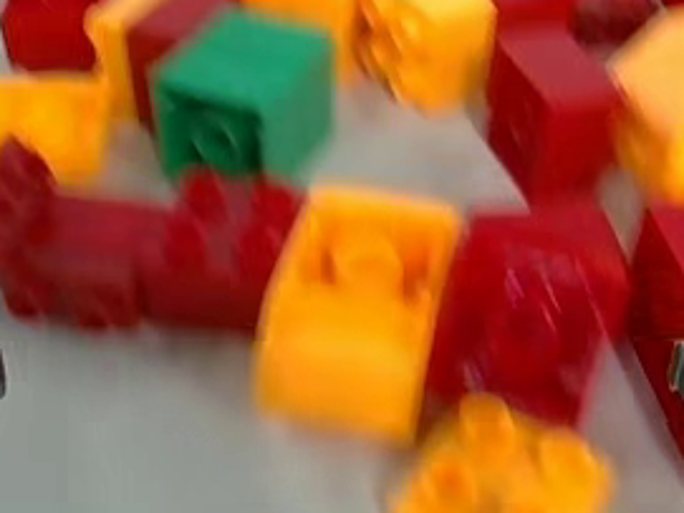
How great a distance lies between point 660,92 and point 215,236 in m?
0.10

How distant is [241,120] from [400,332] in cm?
7.0

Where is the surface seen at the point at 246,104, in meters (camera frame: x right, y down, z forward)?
(-0.021, -0.033, 0.216)

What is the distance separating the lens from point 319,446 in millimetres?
191

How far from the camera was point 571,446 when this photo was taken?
6.58 inches

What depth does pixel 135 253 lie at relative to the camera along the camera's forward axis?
19.5 cm

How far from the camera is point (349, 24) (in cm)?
26.4

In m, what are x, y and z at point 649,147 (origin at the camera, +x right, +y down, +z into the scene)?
(0.067, -0.024, 0.222)

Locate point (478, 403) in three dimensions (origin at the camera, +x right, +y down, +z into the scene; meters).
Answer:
(0.024, 0.026, 0.177)

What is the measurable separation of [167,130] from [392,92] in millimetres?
70

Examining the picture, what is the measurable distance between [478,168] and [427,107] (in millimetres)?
26

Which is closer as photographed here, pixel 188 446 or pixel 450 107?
pixel 188 446

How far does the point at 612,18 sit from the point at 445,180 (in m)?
0.07

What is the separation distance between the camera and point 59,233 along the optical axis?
0.20 meters

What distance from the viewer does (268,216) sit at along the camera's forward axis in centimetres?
19.9

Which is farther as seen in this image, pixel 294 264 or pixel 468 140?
pixel 468 140

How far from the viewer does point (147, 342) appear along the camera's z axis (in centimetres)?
21.1

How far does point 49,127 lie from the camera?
0.773 ft

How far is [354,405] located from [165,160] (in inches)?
3.50

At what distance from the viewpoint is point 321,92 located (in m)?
0.24
